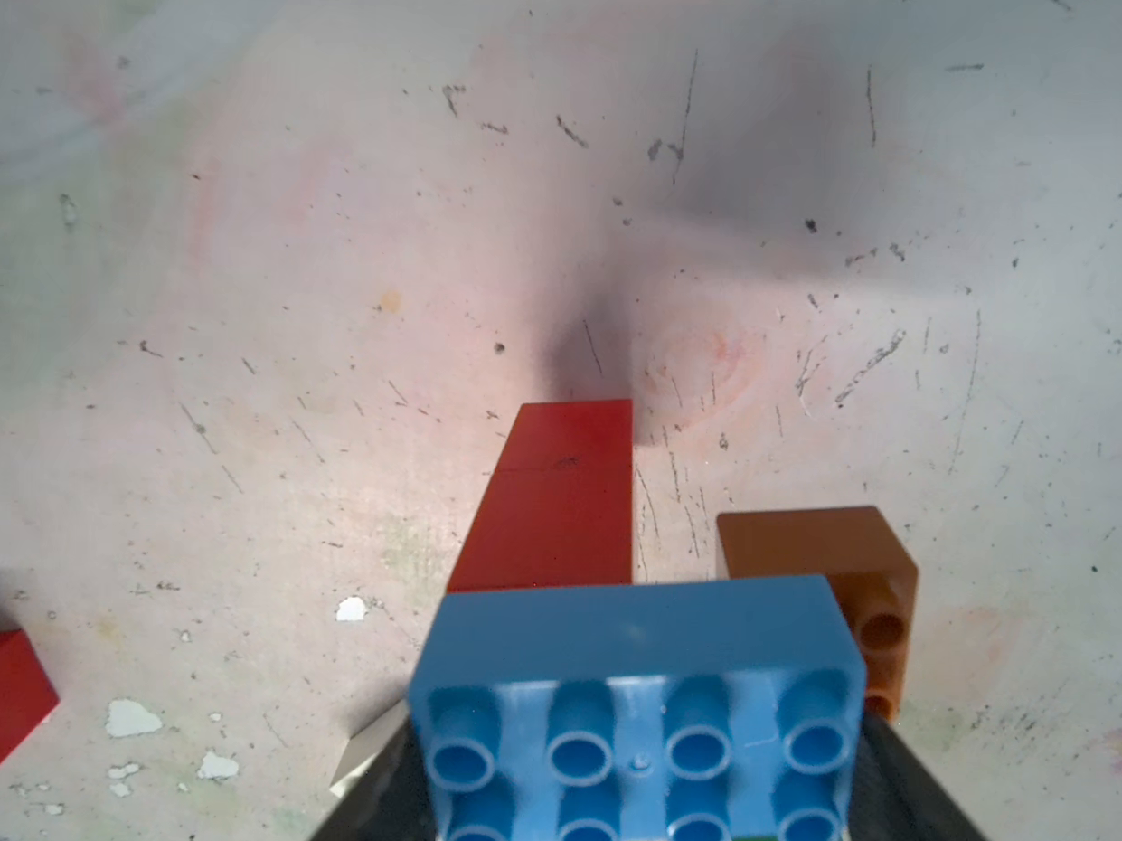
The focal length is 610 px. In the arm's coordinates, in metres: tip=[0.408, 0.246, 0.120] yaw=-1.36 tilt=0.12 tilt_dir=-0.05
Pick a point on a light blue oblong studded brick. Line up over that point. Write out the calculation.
Light blue oblong studded brick: at (634, 678)
Spot straight below the gripper: (631, 739)
Offset right in the image ~ 0.000 m
Offset up in the image ~ 0.021 m
Image right, in the arm's axes = (cos(yaw), sin(yaw)) = (cos(-1.36), sin(-1.36)) = (0.209, -0.978)
Image up, in the arm's axes = (-sin(yaw), cos(yaw)) = (0.978, 0.209)
Move = offset right * image right + offset up * image up = 0.000 * (0.209, -0.978) + 0.021 * (0.978, 0.209) = (0.021, 0.004) m
Target = tip + move = (0.408, 0.246) + (0.021, 0.004) = (0.429, 0.250) m
Distance to move = sqrt(0.021**2 + 0.004**2) = 0.021 m
Already lined up (within 0.02 m)? 0.021 >= 0.02, so no
